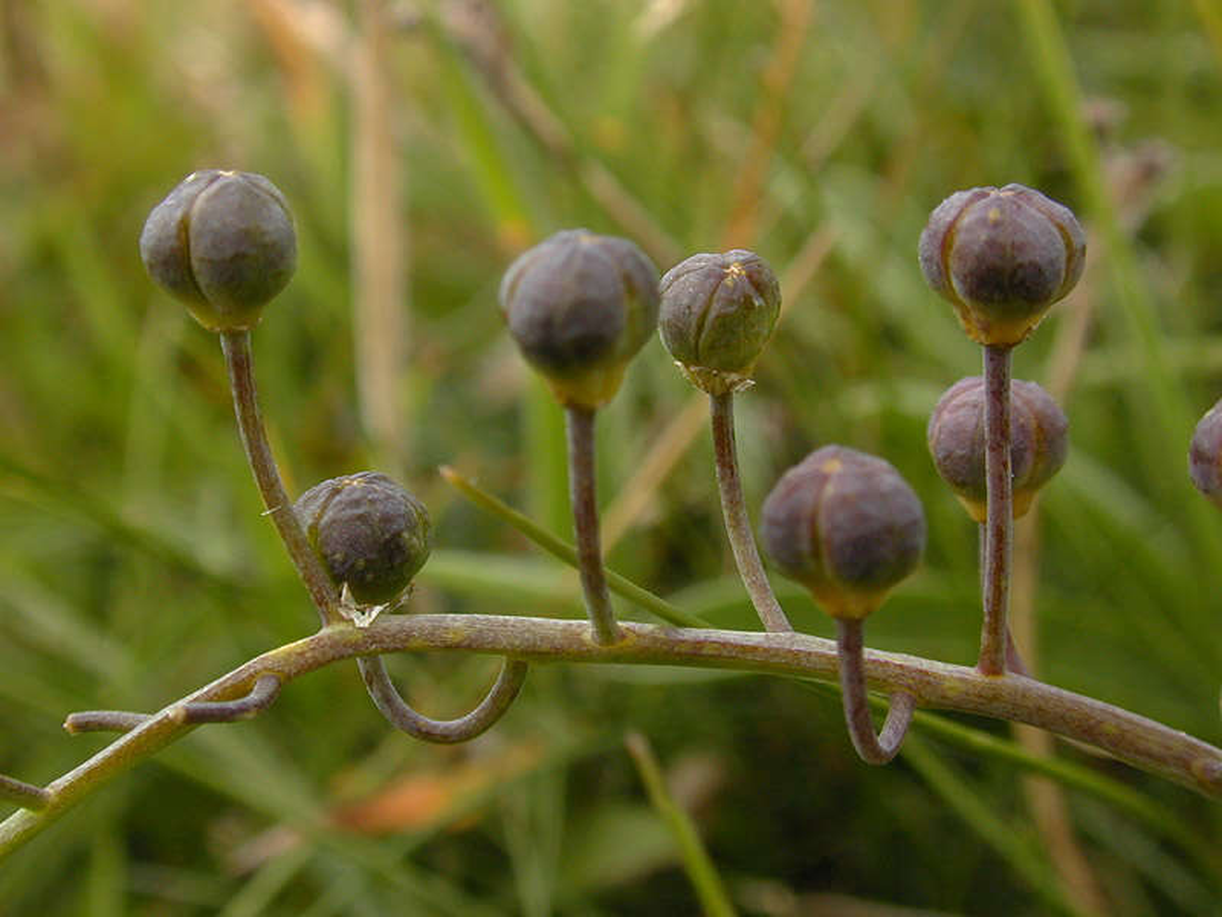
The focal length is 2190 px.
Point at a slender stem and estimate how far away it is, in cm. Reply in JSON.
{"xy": [998, 511], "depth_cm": 9.0}
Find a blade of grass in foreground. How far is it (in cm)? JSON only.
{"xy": [568, 552], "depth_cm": 9.2}
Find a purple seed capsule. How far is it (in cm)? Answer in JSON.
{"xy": [843, 529], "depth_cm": 8.2}
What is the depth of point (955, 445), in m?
0.097
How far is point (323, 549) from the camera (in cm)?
9.2
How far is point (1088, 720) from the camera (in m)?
0.090
